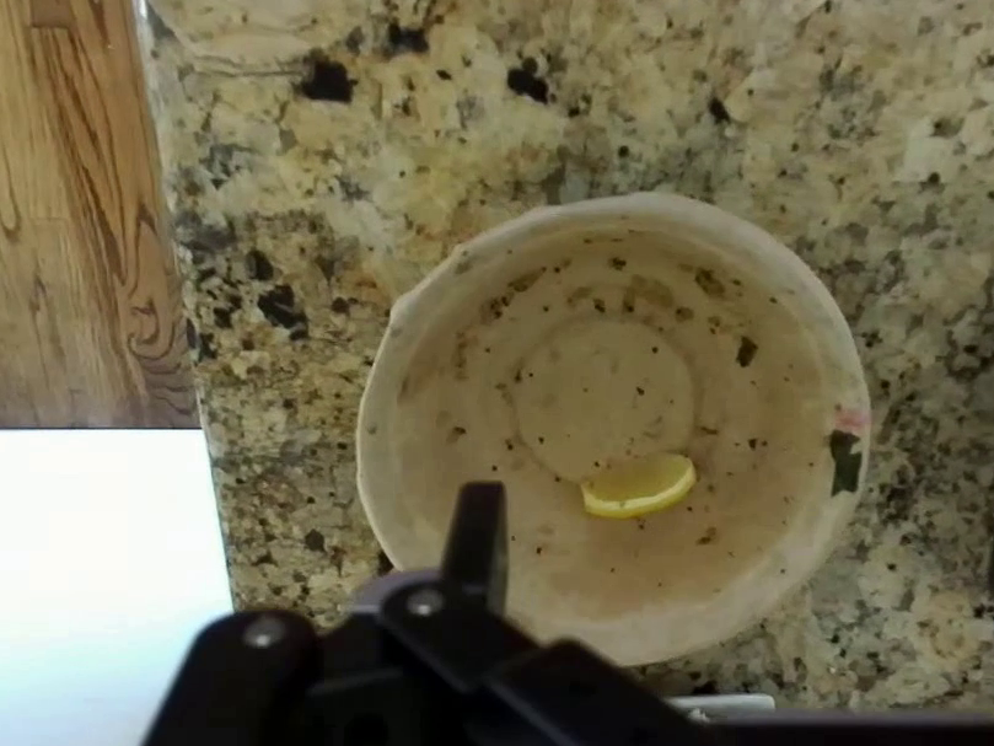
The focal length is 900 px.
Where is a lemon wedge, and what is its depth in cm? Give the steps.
Position in the image: (648, 483)
Opposite edges: (583, 503), (694, 472)
Span in the image = sqrt((694 - 583)^2 + (503 - 472)^2) = 115 px
Real span ≈ 5.3 cm
Distance = focal length * real span / span in the image = 900 * 5.3 / 115 = 41.5 cm
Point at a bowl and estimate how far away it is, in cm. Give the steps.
Position in the image: (621, 333)
Opposite edges: (382, 340), (855, 498)
Span in the image = sqrt((855 - 382)^2 + (498 - 340)^2) = 499 px
Real span ≈ 20.1 cm
Distance = focal length * real span / span in the image = 900 * 20.1 / 499 = 36.3 cm
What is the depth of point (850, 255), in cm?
39.3
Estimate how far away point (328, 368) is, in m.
0.405
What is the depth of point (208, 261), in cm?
38.4
